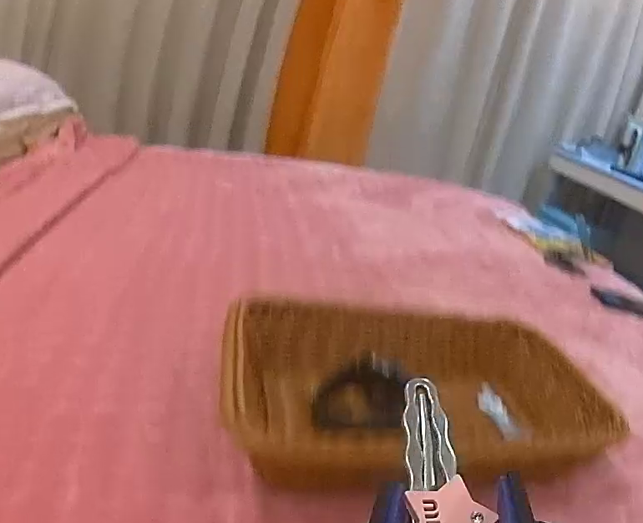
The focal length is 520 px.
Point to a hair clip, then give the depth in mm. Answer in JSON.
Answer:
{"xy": [434, 483], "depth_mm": 118}

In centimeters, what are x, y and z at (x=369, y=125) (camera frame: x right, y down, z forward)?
(17.9, -57.5, 212.4)

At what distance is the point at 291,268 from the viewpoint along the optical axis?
0.676 metres

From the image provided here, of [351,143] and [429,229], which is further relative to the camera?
[351,143]

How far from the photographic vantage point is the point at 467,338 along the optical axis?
1.496ft

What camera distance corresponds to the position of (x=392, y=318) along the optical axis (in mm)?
445

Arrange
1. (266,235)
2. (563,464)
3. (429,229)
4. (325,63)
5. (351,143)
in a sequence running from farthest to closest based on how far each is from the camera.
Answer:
(351,143)
(325,63)
(429,229)
(266,235)
(563,464)

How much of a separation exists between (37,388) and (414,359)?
1.084 ft

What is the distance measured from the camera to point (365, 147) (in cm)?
215.2

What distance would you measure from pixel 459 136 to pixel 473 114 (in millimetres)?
115

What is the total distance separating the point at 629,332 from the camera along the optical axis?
66.9 centimetres

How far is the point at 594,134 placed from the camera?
2185 mm

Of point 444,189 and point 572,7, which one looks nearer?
point 444,189

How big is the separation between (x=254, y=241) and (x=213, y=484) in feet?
1.576

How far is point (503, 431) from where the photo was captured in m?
0.364

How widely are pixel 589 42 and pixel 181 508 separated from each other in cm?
249.7

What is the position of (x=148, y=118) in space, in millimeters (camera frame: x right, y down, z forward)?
(-723, -595, 1964)

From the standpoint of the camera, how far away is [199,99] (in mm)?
1966

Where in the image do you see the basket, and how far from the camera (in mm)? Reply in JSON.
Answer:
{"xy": [301, 454], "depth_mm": 261}
